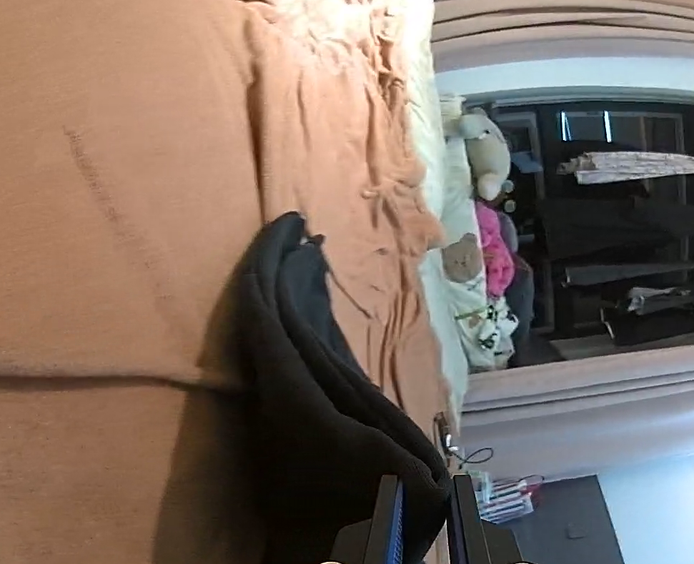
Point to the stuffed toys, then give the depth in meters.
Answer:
(486, 155), 1.595 meters

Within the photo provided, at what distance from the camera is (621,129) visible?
2060mm

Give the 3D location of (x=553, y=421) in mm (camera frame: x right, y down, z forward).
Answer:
(906, 597, 1712)

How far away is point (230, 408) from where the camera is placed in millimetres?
228

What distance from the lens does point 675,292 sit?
184.6 centimetres

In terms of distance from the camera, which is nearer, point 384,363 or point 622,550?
point 384,363

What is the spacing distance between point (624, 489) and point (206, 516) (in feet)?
7.637

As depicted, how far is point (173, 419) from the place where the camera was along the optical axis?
0.185 m

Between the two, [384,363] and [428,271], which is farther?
[428,271]

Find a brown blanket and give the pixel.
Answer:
(25, 234)

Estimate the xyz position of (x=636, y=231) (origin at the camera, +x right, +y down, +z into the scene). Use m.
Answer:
(1.319, -0.295, 1.730)

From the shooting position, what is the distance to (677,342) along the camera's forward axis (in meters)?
1.814

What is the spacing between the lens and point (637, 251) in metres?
1.840

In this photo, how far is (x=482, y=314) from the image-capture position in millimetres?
1781

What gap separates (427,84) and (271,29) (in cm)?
86.5

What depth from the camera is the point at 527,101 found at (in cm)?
213.1

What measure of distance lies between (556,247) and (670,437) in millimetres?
1133

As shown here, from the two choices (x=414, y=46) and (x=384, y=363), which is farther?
(x=414, y=46)

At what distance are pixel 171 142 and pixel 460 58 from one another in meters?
1.526
